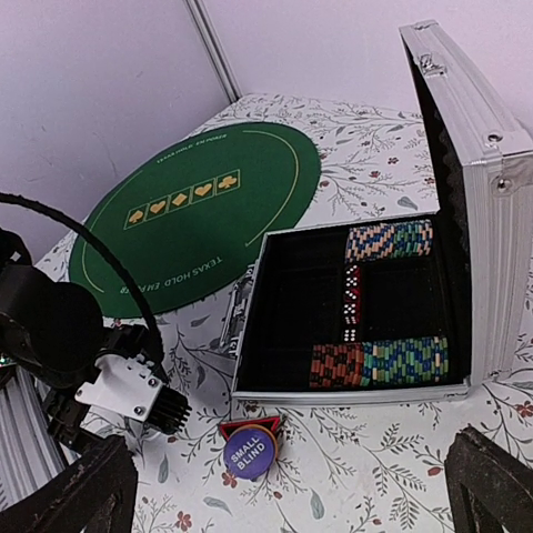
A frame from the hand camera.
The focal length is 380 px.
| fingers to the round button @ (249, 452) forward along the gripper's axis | 14 cm. |
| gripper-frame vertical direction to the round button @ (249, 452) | Down. |
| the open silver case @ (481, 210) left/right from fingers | Right: 8 cm. |
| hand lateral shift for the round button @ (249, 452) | Left: 3 cm. |
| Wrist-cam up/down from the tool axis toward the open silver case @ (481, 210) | Up. |
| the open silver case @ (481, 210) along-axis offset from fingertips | 7 cm. |
